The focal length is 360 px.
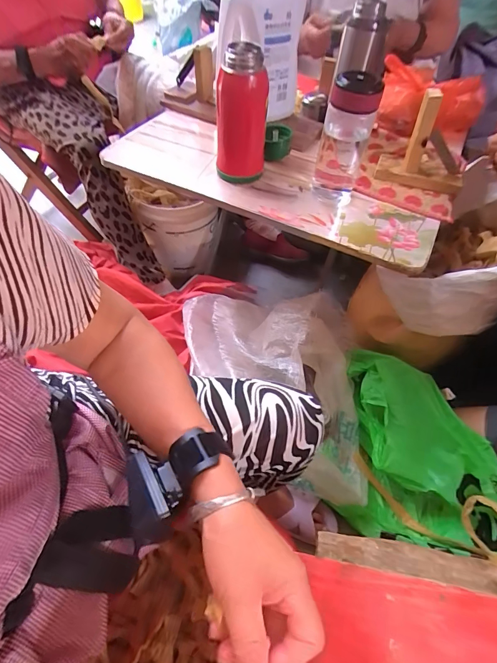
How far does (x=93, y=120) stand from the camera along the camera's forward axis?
859mm

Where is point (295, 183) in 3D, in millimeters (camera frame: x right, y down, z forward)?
(85, -268, 643)

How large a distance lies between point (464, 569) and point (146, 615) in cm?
39.7

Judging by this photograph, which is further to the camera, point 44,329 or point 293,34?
point 293,34

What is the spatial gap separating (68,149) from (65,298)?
29.03 inches

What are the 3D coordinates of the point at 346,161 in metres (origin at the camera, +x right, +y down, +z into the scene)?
(0.187, -0.324, 0.676)

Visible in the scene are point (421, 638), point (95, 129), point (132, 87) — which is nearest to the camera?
point (421, 638)

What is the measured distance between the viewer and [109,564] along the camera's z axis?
33.3cm

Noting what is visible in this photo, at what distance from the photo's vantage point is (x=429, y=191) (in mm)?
625

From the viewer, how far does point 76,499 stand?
1.134ft

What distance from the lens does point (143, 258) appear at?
961 millimetres

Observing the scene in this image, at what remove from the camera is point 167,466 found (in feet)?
0.972

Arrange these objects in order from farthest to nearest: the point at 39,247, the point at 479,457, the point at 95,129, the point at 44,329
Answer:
the point at 95,129, the point at 479,457, the point at 44,329, the point at 39,247

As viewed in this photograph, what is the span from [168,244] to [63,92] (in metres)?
0.447

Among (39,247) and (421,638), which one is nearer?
(39,247)

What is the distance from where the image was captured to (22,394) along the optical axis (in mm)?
251

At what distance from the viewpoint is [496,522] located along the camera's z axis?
2.183 ft

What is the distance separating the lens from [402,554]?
356 mm

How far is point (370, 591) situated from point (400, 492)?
53.9 cm

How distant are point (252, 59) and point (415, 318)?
1.618ft

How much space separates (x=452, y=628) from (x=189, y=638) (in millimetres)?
314

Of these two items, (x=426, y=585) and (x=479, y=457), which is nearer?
(x=426, y=585)

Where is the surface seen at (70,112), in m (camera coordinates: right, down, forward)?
(-0.423, -0.522, 0.845)
